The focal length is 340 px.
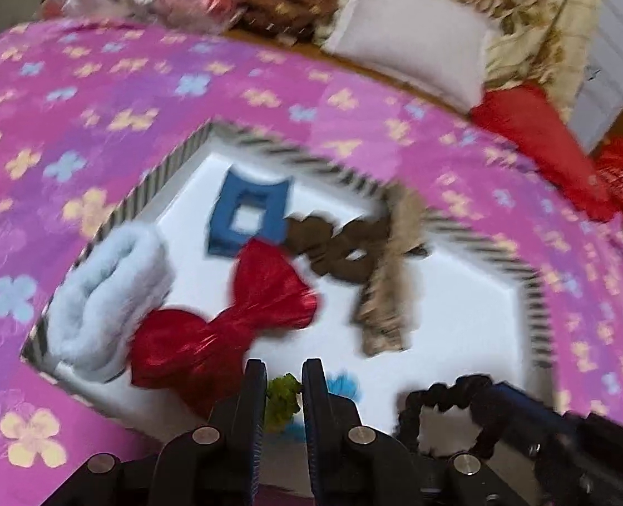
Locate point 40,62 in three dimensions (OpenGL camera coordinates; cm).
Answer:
(-38.3, 29.4, -32.2)

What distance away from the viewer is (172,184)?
0.759ft

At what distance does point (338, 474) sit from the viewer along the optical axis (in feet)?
0.21

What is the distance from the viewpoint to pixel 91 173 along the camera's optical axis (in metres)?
0.24

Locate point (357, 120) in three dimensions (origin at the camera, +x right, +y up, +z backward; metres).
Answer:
(0.060, 0.170, -0.413)

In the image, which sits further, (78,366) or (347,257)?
(347,257)

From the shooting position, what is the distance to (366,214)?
29.1 cm

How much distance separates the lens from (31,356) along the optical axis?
116mm

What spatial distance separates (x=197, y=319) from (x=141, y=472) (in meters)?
0.11

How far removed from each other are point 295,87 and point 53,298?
403 mm

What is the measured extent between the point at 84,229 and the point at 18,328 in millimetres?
85

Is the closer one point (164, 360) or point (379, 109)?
point (164, 360)

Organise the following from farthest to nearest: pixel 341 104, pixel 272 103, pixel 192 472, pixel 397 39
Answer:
pixel 397 39
pixel 341 104
pixel 272 103
pixel 192 472

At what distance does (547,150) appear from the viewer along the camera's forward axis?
23.31 inches

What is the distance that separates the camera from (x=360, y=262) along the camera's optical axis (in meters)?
0.23

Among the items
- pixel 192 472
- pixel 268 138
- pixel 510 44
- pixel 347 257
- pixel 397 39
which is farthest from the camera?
pixel 510 44

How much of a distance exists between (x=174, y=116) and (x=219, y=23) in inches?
16.82

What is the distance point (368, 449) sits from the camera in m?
0.07

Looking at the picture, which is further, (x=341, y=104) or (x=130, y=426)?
(x=341, y=104)

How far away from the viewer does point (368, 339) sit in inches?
8.22

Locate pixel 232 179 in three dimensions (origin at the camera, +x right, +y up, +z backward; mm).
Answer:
(-54, 52, -232)

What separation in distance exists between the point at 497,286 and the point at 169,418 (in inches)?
11.75

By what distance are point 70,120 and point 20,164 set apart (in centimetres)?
7.7
